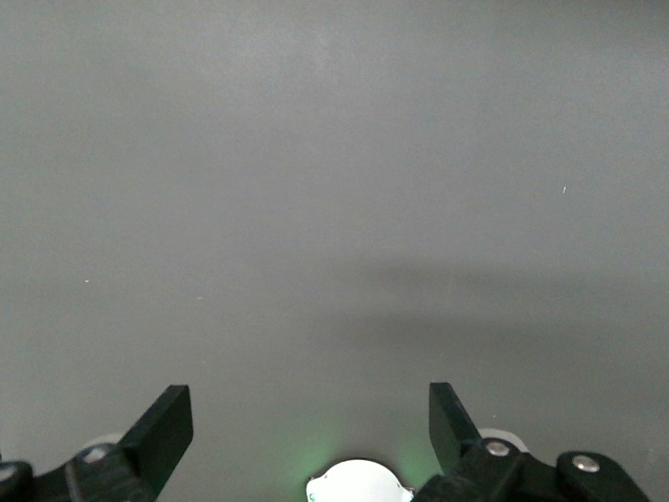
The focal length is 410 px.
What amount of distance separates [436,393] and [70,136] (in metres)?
0.657

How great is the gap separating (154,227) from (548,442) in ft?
2.321

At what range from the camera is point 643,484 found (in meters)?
0.650

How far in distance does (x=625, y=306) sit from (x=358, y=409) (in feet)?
1.408

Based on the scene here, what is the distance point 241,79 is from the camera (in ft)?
1.822

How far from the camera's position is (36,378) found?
27.74 inches

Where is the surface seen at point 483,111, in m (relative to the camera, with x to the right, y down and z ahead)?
(0.196, -0.184, 0.538)

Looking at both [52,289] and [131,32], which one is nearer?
[131,32]

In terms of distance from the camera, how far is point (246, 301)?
634 millimetres

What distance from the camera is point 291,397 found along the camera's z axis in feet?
2.192

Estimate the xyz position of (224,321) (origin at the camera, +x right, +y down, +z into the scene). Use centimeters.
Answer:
(-17.3, 11.1, 64.5)

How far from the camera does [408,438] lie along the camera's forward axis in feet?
2.190

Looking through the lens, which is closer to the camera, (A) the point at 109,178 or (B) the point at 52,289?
(A) the point at 109,178

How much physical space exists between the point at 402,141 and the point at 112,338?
1.830 feet

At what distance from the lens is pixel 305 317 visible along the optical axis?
63.2 centimetres

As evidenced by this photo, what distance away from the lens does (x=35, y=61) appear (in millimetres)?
574

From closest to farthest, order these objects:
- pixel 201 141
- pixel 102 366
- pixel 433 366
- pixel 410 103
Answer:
1. pixel 410 103
2. pixel 201 141
3. pixel 433 366
4. pixel 102 366

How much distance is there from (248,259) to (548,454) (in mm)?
574

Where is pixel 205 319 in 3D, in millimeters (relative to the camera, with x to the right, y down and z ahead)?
(-204, 108, 648)

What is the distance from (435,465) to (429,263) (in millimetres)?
354

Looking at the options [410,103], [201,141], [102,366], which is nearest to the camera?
[410,103]

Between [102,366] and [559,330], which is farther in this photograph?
[102,366]

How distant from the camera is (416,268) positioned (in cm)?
59.7
